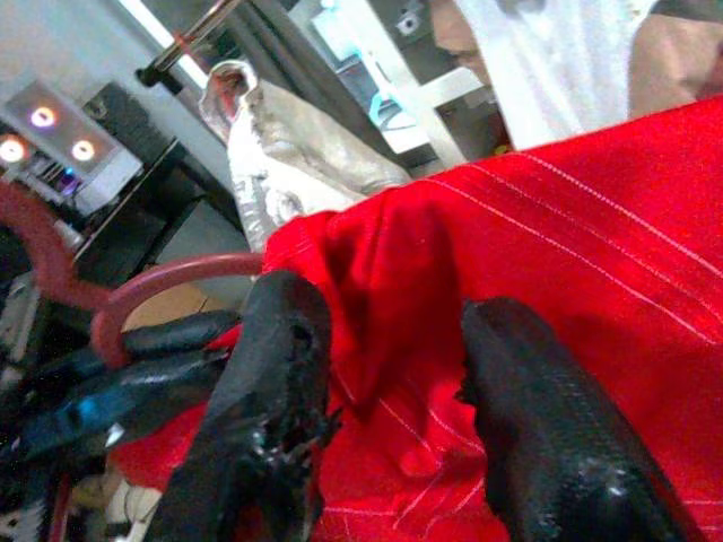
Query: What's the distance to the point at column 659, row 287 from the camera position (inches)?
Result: 4.0 in from the camera.
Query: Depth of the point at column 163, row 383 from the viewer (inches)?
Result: The depth is 5.5 in.
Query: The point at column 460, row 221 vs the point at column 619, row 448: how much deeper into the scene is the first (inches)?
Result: By about 1.8 in.
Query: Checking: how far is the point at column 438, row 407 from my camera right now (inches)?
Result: It's 4.9 in away.
